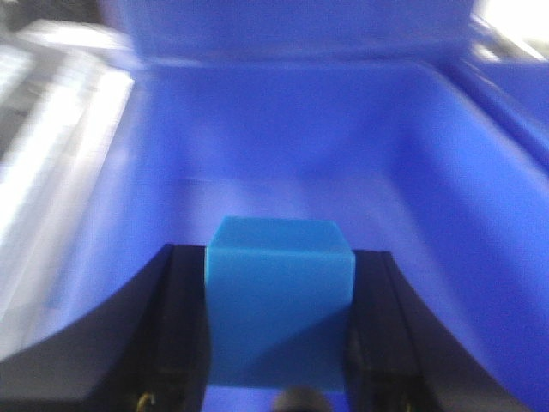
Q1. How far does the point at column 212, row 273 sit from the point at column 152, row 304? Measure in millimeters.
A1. 16 mm

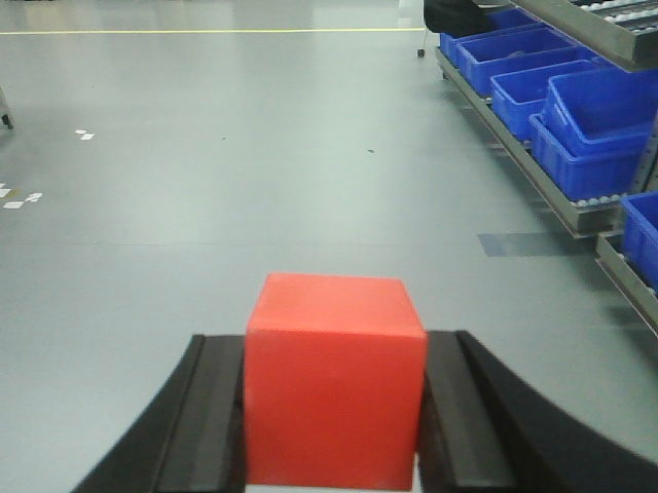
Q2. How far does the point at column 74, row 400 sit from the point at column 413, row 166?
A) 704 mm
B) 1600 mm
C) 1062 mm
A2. B

